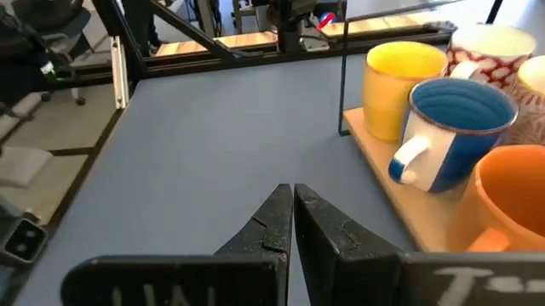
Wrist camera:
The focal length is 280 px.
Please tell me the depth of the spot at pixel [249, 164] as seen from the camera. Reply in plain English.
The picture puts the spot at pixel [249, 164] at a depth of 428 millimetres.
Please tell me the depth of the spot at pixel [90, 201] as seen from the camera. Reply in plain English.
The picture puts the spot at pixel [90, 201] at a depth of 411 millimetres.
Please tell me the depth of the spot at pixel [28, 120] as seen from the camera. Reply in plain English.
The picture puts the spot at pixel [28, 120] at a depth of 2340 millimetres.
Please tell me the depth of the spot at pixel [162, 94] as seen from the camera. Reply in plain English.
The picture puts the spot at pixel [162, 94] at a depth of 612 millimetres.
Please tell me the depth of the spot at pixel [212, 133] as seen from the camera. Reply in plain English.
The picture puts the spot at pixel [212, 133] at a depth of 494 millimetres.
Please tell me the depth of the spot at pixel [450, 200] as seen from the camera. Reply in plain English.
The picture puts the spot at pixel [450, 200] at a depth of 296 millimetres.
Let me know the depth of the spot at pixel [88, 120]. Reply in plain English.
The spot at pixel [88, 120] has a depth from the camera of 2220 millimetres.
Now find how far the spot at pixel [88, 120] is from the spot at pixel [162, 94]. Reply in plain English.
From the spot at pixel [162, 94] to the spot at pixel [88, 120] it is 2030 millimetres.
